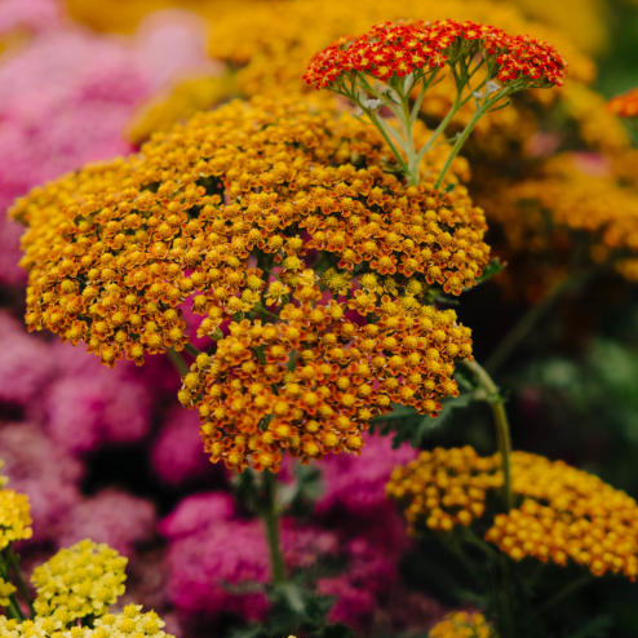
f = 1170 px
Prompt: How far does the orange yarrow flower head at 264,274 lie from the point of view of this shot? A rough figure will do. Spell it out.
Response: Eight inches

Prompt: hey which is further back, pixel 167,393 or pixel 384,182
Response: Pixel 167,393

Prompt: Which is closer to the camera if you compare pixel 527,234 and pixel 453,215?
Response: Pixel 453,215

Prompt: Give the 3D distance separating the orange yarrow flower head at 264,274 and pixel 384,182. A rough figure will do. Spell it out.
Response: One inch

